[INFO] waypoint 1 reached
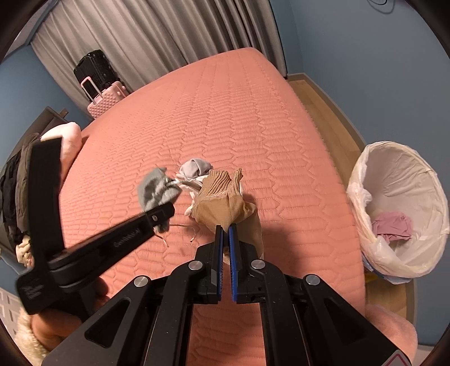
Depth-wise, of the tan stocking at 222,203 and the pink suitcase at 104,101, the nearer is the tan stocking.
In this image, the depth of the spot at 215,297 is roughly 7 cm.
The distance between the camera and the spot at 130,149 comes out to 51 cm.
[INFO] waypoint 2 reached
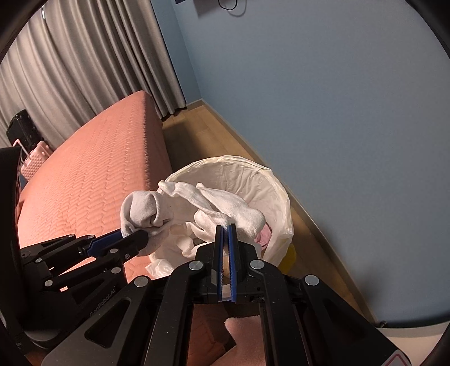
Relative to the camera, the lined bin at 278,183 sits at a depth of 28 cm.
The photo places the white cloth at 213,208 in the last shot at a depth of 15 cm.
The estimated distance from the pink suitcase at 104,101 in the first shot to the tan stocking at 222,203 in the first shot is 188 cm.
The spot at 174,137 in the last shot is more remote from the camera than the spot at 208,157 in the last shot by 26 cm.
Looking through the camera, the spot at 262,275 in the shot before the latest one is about 7 cm away.
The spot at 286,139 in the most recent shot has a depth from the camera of 64 cm.
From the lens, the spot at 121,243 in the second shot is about 12 cm away.
